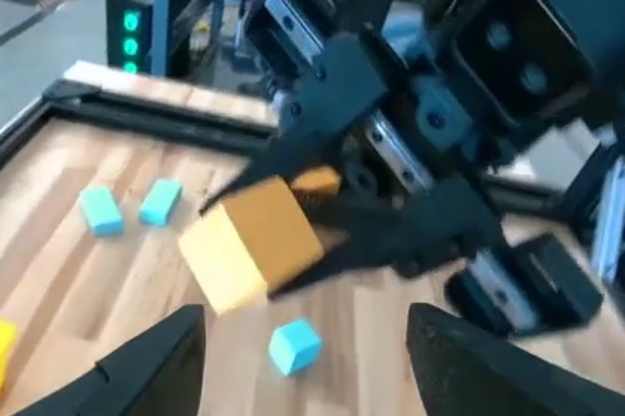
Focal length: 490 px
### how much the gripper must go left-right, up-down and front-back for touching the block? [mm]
left: 17 millimeters, up: 6 millimeters and forward: 36 millimeters

